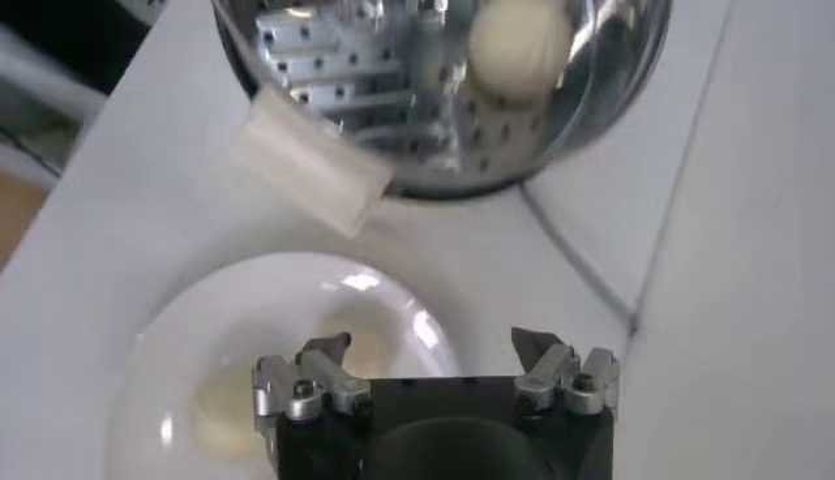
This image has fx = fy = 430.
width across the white side handle	43 mm
